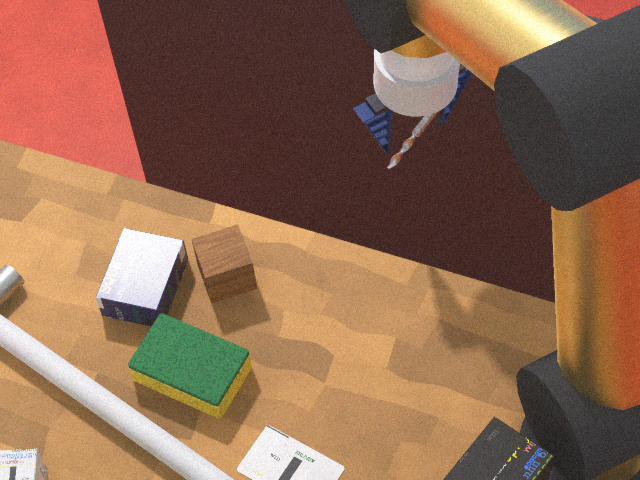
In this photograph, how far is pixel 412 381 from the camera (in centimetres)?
142.0

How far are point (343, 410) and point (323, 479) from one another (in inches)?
2.86

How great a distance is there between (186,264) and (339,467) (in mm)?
272

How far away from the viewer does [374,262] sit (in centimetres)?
149.5

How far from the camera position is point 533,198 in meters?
1.771

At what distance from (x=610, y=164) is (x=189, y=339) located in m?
0.569

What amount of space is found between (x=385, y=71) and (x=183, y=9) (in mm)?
464

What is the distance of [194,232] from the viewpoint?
1528mm

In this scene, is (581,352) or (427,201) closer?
(581,352)

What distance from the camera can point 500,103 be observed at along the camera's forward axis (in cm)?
103.2

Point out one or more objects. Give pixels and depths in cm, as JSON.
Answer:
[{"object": "box", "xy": [142, 277], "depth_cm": 145.8}, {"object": "sponge", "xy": [190, 365], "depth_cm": 140.6}]

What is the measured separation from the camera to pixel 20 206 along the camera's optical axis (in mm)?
1559

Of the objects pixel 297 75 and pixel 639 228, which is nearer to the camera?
pixel 639 228

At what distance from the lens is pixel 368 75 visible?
169.6 cm

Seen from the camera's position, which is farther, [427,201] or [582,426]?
[427,201]

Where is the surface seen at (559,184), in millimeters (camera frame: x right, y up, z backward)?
(159, 37, -996)

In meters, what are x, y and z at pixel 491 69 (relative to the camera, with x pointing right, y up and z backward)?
(0.123, 0.122, -1.075)

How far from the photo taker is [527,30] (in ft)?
3.427
